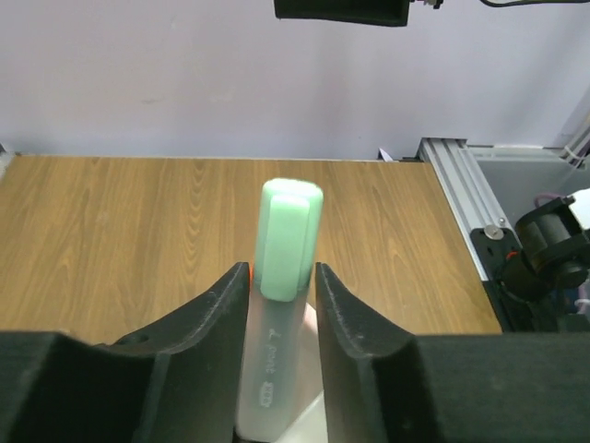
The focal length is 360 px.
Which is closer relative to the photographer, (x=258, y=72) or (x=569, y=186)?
(x=258, y=72)

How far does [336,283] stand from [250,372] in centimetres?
6.4

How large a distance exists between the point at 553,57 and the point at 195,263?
2.148 ft

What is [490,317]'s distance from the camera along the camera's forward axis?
18.89 inches

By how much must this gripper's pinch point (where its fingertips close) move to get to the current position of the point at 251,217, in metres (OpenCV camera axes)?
(-0.063, -0.032, 0.396)

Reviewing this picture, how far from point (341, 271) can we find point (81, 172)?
17.11 inches

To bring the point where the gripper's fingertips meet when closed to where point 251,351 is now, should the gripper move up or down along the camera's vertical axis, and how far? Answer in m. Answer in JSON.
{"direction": "down", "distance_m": 0.033}

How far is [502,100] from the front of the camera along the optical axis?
2.094ft

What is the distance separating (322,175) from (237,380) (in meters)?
0.52

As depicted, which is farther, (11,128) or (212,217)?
(11,128)

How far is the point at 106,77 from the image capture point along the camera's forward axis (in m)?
0.54

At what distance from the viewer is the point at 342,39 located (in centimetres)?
53.4

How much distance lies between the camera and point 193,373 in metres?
0.07

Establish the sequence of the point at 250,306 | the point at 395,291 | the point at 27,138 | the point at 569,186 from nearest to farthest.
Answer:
the point at 250,306 < the point at 395,291 < the point at 27,138 < the point at 569,186

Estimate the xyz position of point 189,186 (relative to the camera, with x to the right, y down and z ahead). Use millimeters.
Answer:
(-170, -62, 570)

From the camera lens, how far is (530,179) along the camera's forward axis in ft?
2.16

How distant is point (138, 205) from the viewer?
0.54 m

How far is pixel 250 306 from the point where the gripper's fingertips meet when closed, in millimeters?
19

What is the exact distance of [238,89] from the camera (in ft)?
1.90

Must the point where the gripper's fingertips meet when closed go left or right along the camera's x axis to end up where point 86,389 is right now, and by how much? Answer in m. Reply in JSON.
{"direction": "left", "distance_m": 0.018}

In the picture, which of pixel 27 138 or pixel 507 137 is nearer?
pixel 27 138

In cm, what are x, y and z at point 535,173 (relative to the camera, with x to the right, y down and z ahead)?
(44.5, -9.7, 66.9)

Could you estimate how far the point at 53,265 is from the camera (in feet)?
1.52

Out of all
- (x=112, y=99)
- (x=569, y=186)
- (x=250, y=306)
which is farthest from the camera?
(x=569, y=186)

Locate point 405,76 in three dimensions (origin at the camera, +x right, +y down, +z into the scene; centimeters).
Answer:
(17.7, -24.5, 58.9)

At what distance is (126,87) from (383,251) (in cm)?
46.5

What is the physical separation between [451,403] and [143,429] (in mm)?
49
